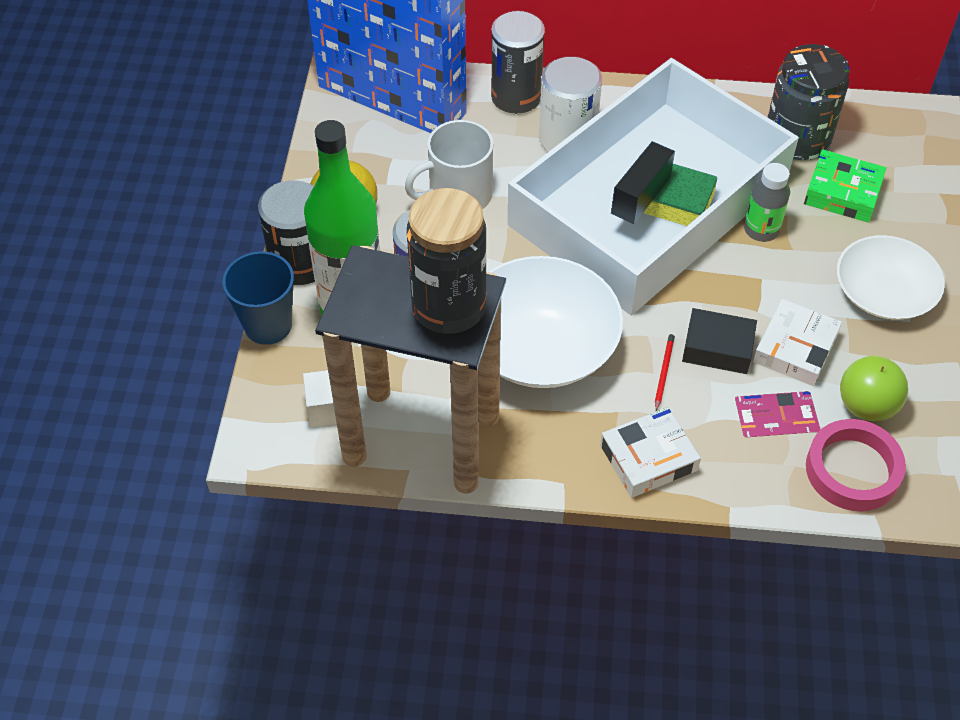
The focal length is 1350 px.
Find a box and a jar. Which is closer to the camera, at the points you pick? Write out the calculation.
Box: pixel (797, 342), depth ≈ 152.4 cm
Jar: pixel (447, 260), depth ≈ 117.3 cm
Depths: 117.3 < 152.4
Closer to the camera: jar
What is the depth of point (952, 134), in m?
1.747
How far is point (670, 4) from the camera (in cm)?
190.4
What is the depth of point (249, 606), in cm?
209.8
